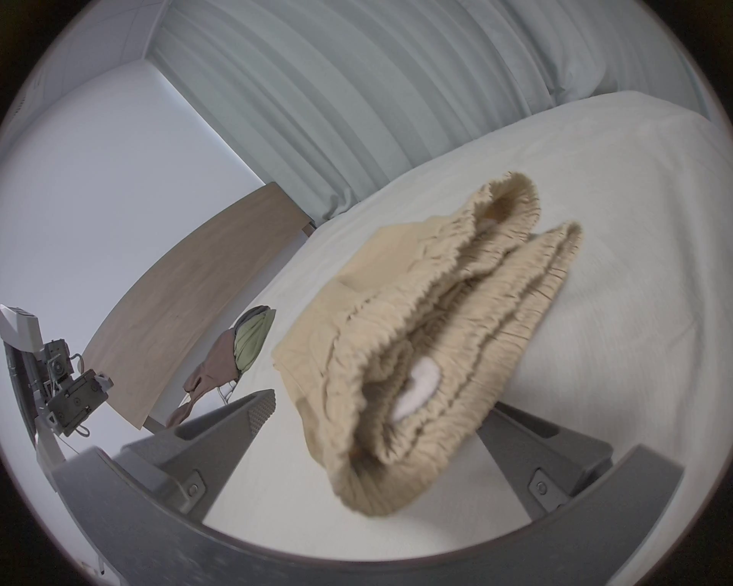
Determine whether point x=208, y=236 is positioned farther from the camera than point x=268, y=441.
Yes
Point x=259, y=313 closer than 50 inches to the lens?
Yes
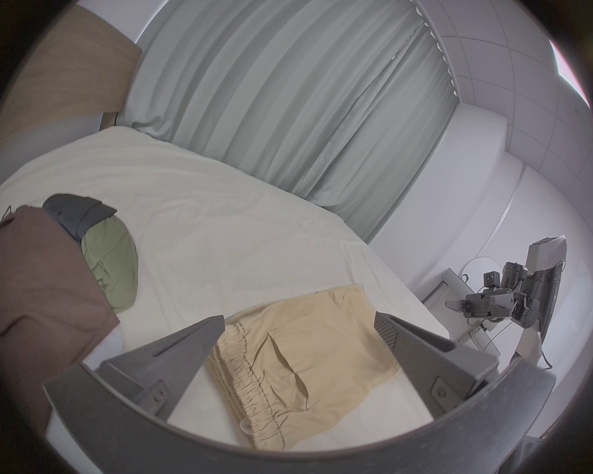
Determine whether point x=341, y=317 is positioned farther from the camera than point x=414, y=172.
No
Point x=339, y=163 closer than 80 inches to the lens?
Yes
